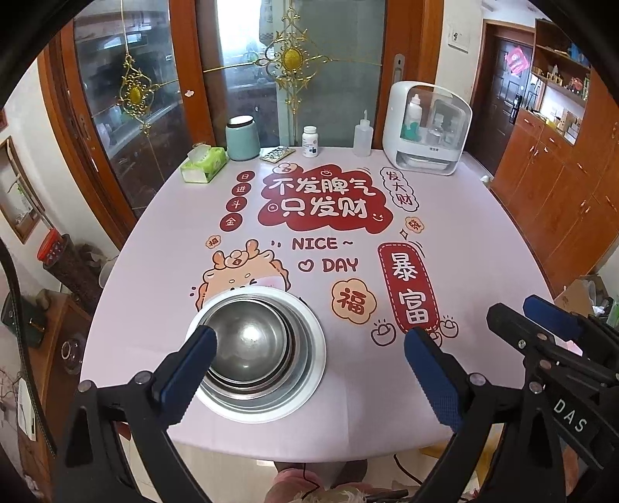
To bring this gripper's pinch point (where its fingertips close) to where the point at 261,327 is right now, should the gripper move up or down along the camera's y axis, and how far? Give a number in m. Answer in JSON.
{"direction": "down", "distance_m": 0.048}

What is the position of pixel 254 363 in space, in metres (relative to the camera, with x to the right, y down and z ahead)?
(-0.065, 0.123, 0.267)

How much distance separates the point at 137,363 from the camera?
32.3cm

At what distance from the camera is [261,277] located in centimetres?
44.2

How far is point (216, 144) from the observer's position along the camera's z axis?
2.610 ft

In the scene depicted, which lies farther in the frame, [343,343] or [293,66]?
[293,66]

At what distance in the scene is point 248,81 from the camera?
0.616m

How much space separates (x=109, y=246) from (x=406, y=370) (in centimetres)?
169.5

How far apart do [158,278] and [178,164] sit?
68.3cm

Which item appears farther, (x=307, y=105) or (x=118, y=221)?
(x=118, y=221)

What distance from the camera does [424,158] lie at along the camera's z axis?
638mm

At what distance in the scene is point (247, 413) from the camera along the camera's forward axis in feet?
0.913

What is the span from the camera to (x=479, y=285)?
0.424 meters

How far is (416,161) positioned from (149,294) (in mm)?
814

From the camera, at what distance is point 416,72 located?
0.540 meters

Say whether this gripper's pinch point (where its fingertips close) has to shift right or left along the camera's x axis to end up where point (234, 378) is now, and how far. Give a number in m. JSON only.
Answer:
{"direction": "left", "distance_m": 0.087}

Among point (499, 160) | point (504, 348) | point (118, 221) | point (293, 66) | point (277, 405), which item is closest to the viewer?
point (277, 405)

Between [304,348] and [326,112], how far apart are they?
770 mm

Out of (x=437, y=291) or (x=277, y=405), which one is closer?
(x=277, y=405)

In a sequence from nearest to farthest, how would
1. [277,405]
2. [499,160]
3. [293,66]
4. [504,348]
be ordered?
[277,405] → [504,348] → [293,66] → [499,160]

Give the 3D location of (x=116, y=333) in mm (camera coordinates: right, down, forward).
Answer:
(-391, 145, 354)

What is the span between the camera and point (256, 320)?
29.7cm

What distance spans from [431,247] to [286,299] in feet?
1.129

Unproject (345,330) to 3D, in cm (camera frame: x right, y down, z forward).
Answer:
(6.1, 11.1, 37.8)

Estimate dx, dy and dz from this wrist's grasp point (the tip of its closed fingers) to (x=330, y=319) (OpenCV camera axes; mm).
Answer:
(38, 61, 260)

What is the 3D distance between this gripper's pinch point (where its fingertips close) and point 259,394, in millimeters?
182

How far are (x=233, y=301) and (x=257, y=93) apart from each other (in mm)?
728
